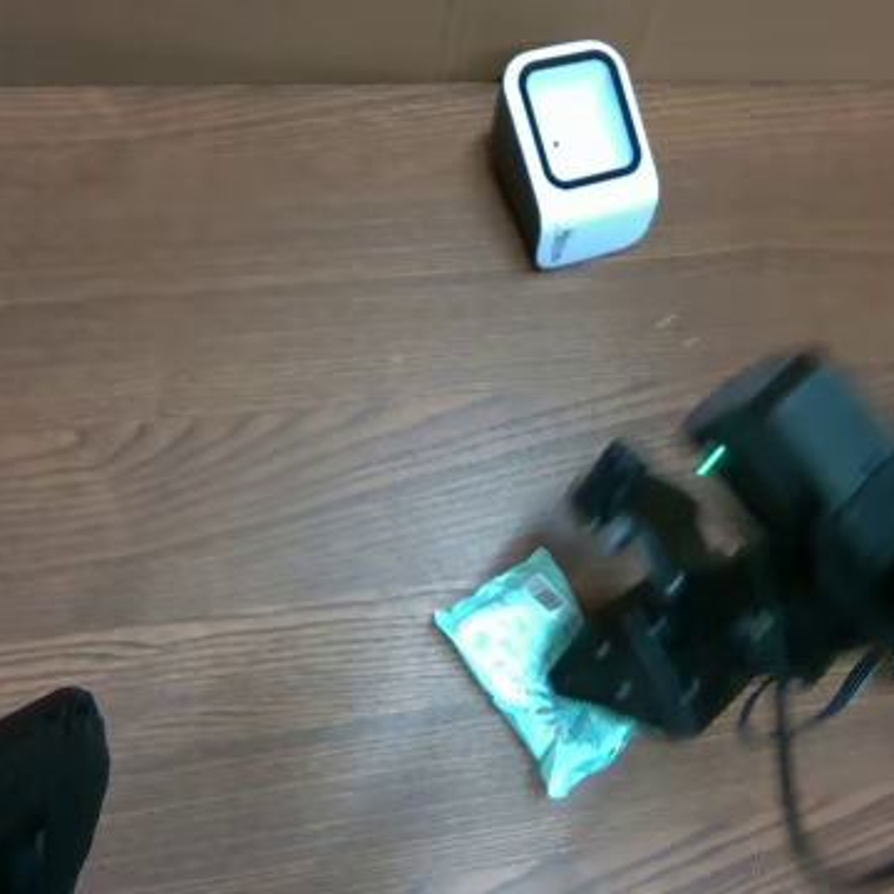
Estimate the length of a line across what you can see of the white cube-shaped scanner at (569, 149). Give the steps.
Real size ≈ 13.8 cm
Endpoints: (541, 48), (599, 254)
Size in the image = √((599 - 541)² + (254 - 48)²) = 214 px
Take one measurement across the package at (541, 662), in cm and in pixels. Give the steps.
Real size ≈ 12.5 cm
Endpoints: (489, 583), (609, 763)
Size in the image = √((609 - 489)² + (763 - 583)²) = 216 px
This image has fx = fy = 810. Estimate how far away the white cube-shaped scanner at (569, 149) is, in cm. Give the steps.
Depth = focal length · real size / size in the image = 810 · 13.8 / 214 = 52.2 cm
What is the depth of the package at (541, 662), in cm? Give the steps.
Depth = focal length · real size / size in the image = 810 · 12.5 / 216 = 46.9 cm
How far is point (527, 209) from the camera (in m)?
0.55
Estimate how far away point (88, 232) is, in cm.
52.9
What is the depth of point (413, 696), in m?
0.48
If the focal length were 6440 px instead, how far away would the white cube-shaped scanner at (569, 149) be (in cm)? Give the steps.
Depth = focal length · real size / size in the image = 6440 · 13.8 / 214 = 415.3 cm
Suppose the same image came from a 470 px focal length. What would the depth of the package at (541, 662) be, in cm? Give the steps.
Depth = focal length · real size / size in the image = 470 · 12.5 / 216 = 27.2 cm
